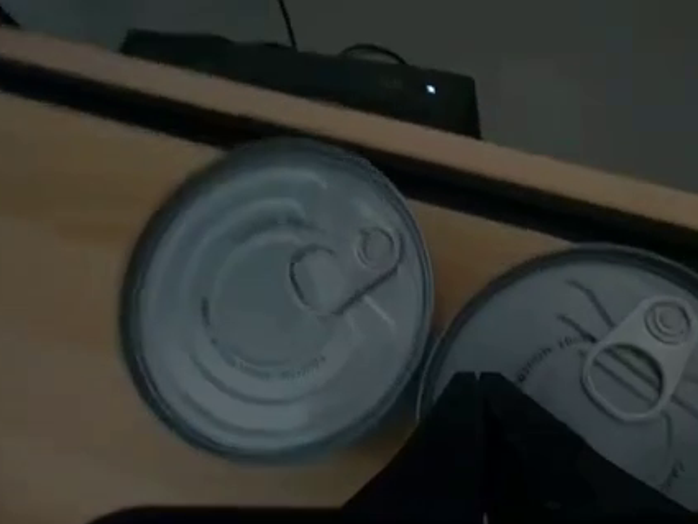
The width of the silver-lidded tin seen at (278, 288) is 86 mm.
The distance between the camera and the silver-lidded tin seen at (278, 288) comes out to 145 mm.
